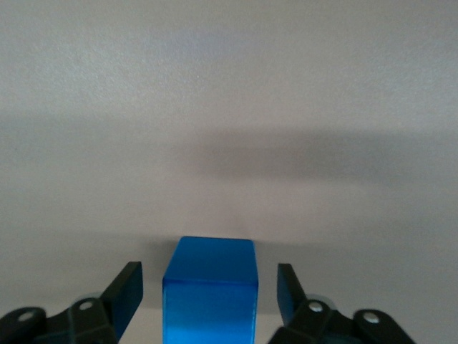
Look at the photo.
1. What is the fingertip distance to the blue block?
2.6 cm.
